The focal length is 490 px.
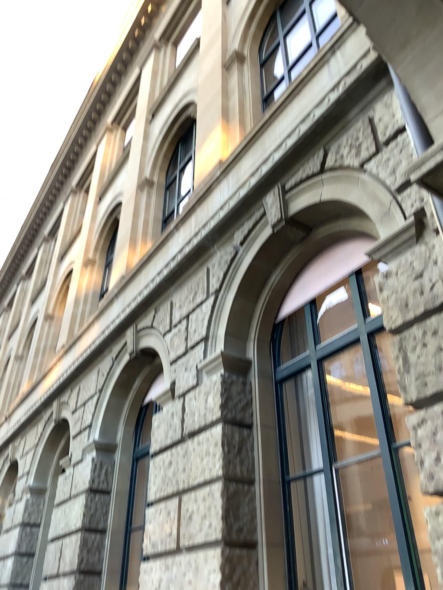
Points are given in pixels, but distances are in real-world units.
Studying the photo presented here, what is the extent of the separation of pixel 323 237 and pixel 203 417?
215cm

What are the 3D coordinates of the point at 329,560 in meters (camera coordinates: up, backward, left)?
(-2.12, -3.84, -0.85)

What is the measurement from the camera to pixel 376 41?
2.64m

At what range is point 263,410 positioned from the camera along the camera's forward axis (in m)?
4.77

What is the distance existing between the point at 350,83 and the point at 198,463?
12.2ft

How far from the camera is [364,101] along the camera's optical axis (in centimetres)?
420

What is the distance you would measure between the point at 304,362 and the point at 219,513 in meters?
1.58

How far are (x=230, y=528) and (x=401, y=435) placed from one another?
6.23 feet

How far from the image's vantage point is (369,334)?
13.2 ft

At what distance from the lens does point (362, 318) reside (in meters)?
4.23

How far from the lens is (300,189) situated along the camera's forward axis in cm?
474

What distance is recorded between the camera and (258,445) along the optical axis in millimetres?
4578

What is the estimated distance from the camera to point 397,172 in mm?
3615

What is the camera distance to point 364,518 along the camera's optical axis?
371 centimetres

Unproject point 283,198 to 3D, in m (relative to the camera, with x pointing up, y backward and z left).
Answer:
(0.92, -4.98, -0.64)

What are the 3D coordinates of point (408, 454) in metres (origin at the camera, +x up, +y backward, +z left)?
(-0.95, -2.84, -1.09)

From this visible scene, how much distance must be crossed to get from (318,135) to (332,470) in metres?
3.04

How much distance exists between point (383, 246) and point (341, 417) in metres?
1.58
